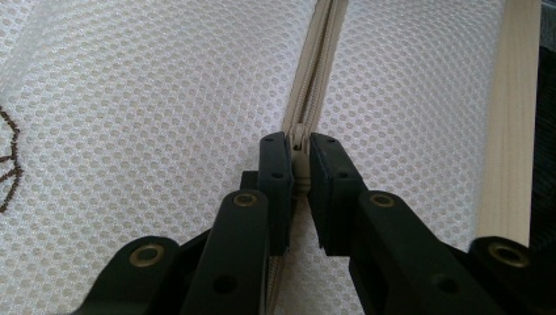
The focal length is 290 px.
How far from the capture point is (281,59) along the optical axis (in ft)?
0.377

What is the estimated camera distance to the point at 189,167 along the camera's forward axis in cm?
10.0

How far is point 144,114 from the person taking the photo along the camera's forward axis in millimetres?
101

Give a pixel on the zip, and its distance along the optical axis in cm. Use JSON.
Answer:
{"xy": [315, 72], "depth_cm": 11.4}

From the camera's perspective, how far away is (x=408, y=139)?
0.114m

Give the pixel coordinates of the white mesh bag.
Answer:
(151, 104)

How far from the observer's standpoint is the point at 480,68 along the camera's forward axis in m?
0.132

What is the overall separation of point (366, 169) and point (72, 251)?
0.116 m

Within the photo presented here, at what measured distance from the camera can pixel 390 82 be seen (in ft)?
0.392

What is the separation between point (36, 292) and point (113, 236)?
0.130 ft

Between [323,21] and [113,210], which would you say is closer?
[113,210]

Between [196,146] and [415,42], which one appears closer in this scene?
[196,146]

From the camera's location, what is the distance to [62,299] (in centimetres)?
10.3

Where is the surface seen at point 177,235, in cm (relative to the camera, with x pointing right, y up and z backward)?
(-3.4, -2.6, -9.6)

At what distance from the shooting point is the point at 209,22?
114mm

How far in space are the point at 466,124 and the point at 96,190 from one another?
0.153m

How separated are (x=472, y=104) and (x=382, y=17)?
5.6 cm

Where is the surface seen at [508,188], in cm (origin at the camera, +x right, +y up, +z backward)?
(9.4, -1.2, -11.5)
